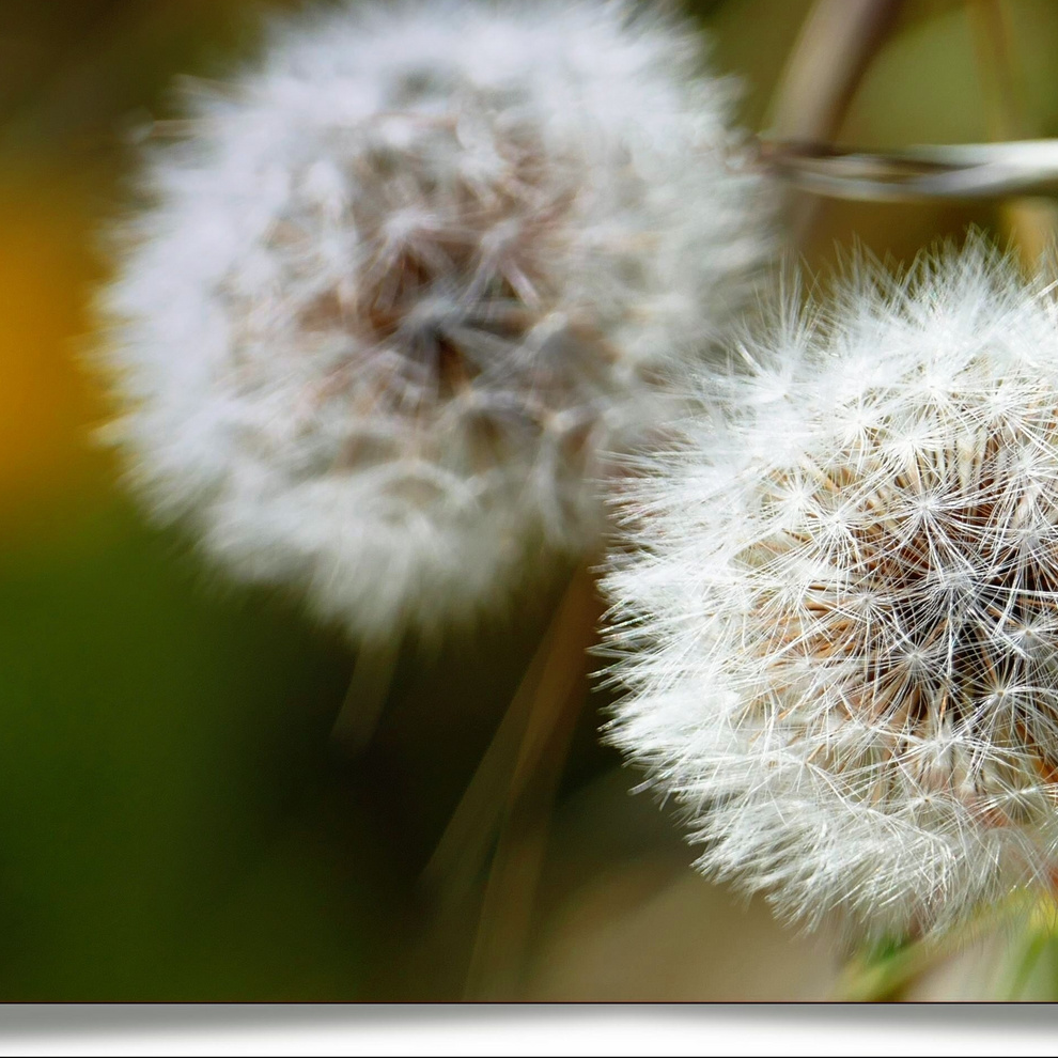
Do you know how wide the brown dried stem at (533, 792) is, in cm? around 0.3 cm
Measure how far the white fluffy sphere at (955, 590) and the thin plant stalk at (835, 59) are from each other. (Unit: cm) around 3.7 cm
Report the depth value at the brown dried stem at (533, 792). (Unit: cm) around 9.9 cm
